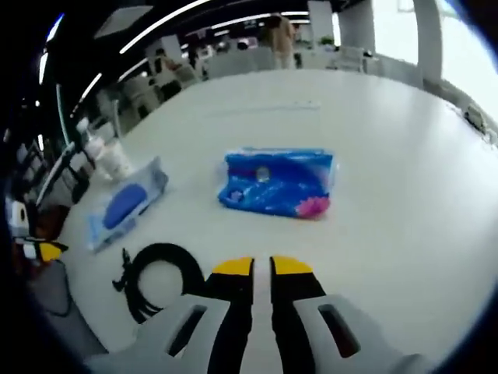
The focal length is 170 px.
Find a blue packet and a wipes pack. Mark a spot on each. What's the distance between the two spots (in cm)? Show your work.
Blue packet: at (276, 181), depth ≈ 19.6 cm
Wipes pack: at (124, 206), depth ≈ 21.1 cm
Gap in the image plane ≈ 24.6 cm
Depth gap = 21.1 - 19.6 = 1.5 cm
Total distance = √(gap in the image plane² + depth gap²) = √(24.6² + 1.5²) = 24.6 cm
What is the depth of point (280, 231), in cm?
16.1
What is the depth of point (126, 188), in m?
0.24
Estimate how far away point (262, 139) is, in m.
0.28
